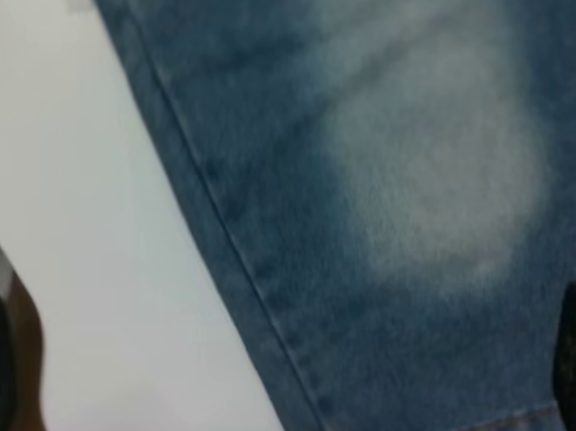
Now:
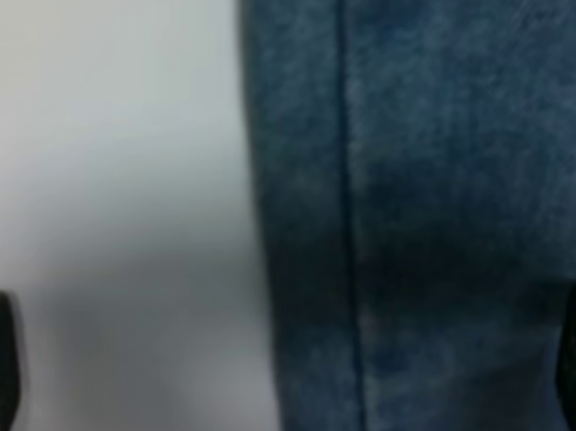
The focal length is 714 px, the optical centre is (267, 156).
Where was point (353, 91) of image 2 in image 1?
[236, 241]
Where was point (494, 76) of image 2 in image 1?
[283, 220]
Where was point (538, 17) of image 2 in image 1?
[289, 196]
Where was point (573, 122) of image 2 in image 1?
[320, 226]
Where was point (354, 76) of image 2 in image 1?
[234, 236]
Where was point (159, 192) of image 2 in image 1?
[180, 300]
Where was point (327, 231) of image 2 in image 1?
[247, 296]
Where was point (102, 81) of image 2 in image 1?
[149, 265]
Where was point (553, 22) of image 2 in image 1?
[295, 196]
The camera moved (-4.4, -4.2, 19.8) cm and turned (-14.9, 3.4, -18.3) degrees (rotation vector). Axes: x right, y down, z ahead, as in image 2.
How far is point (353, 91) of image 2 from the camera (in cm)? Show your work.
Same point in image 1: (236, 241)
Lens distortion: small
Corrected for the turn = (236, 241) rotated by (14.9, -3.4, 18.3) degrees = (198, 36)
Disparity in x = 198 - 353 = -155 px
Pixels from centre = 198 - 267 = -69 px
Depth = (focal length × move right - pixels from centre × move ahead) / disparity = (714 × (-4.4) - (-69) × 19.8) / (-155) = (-3141.6 - (-1366.2)) / (-155) = -1775.4 / (-155) = 11.5 cm
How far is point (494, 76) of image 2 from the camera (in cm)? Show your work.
Same point in image 1: (283, 220)
Lens distortion: small
Corrected for the turn = (283, 220) rotated by (14.9, -3.4, 18.3) degrees = (250, 31)
Disparity in x = 250 - 494 = -244 px
Pixels from centre = 250 - 267 = -17 px
Depth = (focal length × move right - pixels from centre × move ahead) / disparity = (714 × (-4.4) - (-17) × 19.8) / (-244) = (-3141.6 - (-336.6)) / (-244) = -2805 / (-244) = 11.5 cm
